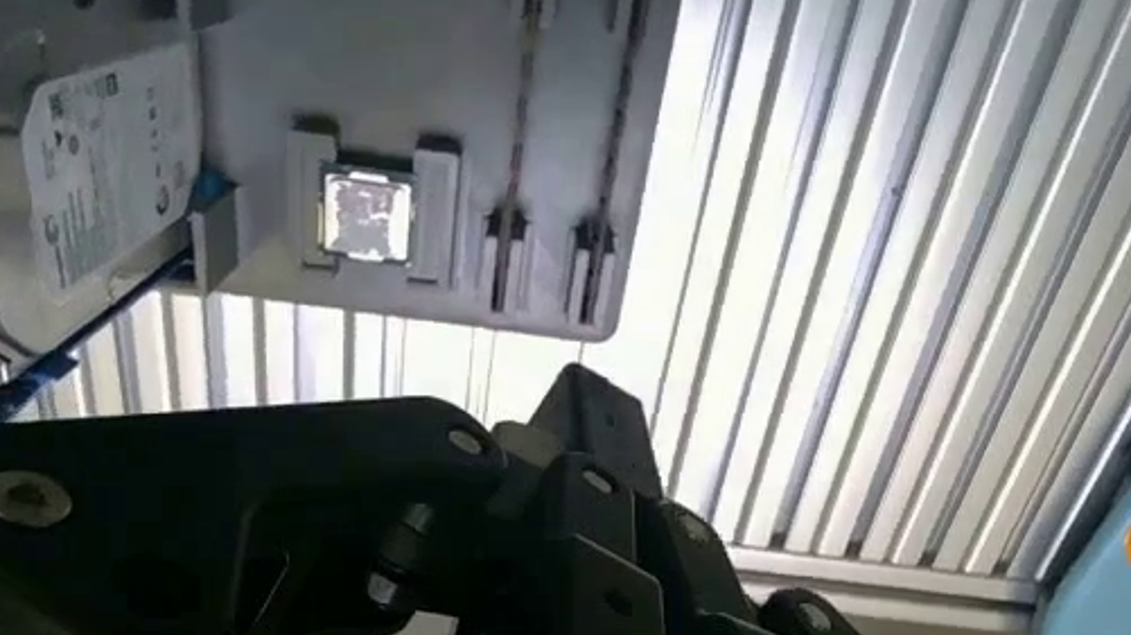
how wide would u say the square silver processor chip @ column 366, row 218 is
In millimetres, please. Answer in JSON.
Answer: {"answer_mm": 35}
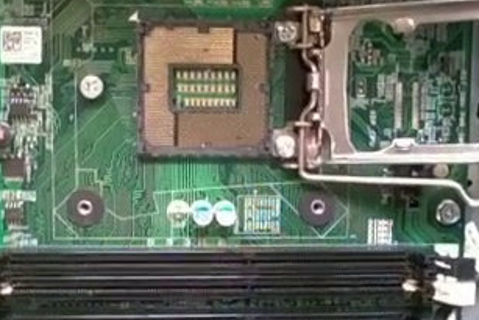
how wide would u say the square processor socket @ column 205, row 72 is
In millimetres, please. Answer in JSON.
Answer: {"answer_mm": 40}
